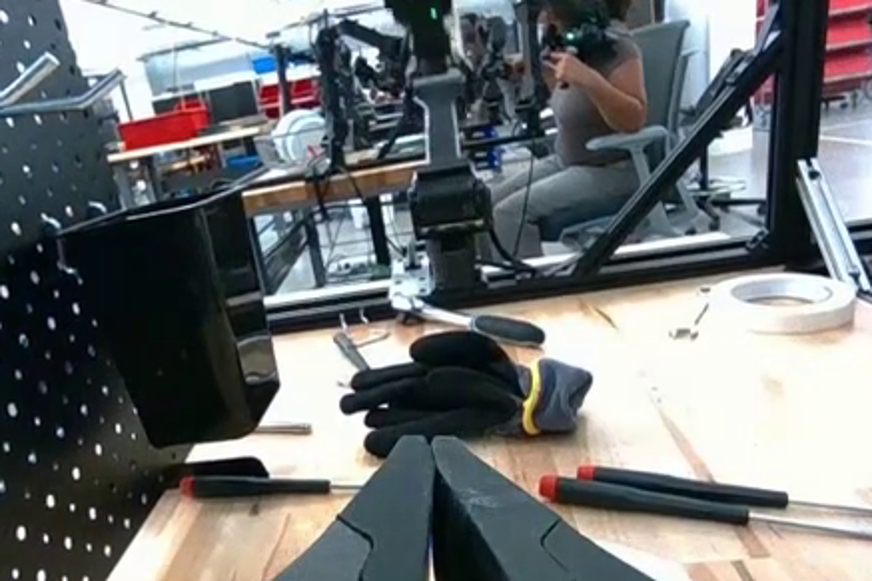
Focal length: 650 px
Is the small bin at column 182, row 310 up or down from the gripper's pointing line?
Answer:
Down.
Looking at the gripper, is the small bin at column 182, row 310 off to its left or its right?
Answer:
Left.
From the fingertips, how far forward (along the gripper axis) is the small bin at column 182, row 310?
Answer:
23.8 cm.
